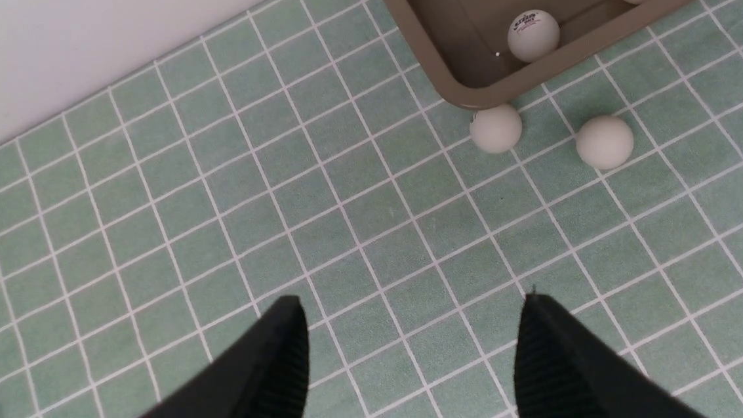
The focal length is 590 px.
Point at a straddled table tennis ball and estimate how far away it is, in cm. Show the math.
Position in the image: (603, 138)
Edges: (576, 143), (633, 143)
Size in pixels = 633 − 576 = 57 px
True size ≈ 4.0 cm
Distance from the camera = focal length × true size / size in pixels = 590 × 4.0 / 57 = 41.4 cm
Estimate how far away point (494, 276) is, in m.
0.45
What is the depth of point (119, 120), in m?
0.53
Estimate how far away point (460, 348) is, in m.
0.44
